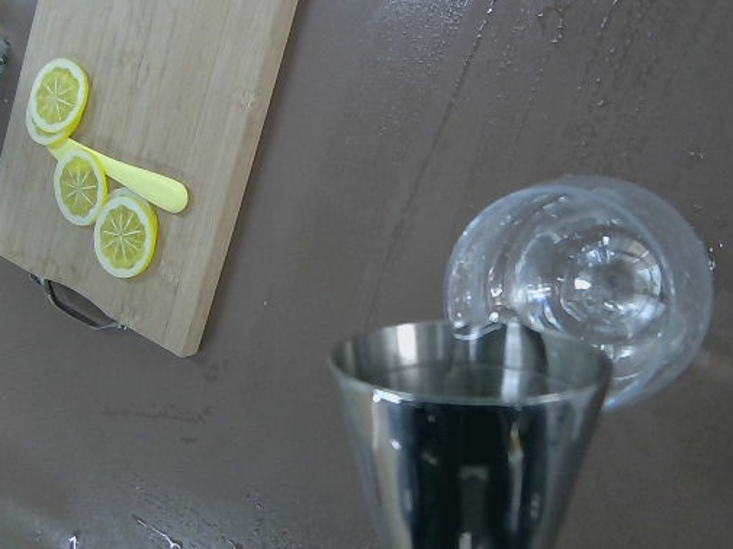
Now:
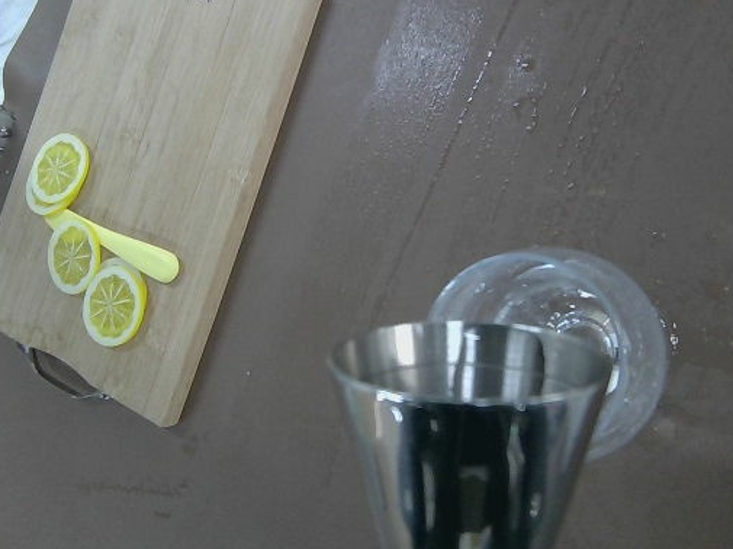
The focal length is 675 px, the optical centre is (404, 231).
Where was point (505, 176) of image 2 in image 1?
[529, 94]
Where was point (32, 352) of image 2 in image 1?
[47, 283]
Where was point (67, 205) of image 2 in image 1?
[69, 134]
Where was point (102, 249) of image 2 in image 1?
[108, 179]
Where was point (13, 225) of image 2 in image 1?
[17, 156]
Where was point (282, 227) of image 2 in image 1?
[293, 153]
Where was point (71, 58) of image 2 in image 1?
out of view
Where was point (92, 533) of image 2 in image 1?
[119, 461]
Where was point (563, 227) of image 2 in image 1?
[592, 148]
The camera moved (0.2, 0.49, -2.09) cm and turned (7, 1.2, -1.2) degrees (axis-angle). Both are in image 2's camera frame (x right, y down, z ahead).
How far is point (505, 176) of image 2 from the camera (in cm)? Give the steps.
Match in image 1: (529, 94)
Lens distortion: small
With the camera's turn undone = (529, 94) rotated by (-7, -1.2, 1.2) degrees = (514, 181)
Shift in x = 514 − 505 = 9 px, too small to triangulate
Estimated depth ≈ 41.3 cm
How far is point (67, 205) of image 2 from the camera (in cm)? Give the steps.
Match in image 1: (69, 134)
Lens distortion: small
With the camera's turn undone = (69, 134) rotated by (-7, -1.2, 1.2) degrees = (56, 209)
Shift in x = 56 − 67 = -11 px
Pixels from centre = 56 − 404 = -348 px
Depth = (focal length × move right − pixels from centre × move ahead) / shift = (675 × 0.2 − (-348) × (-2.09)) / (-11) = (135 − 727.32) / (-11) = -592.32 / (-11) = 53.8 cm
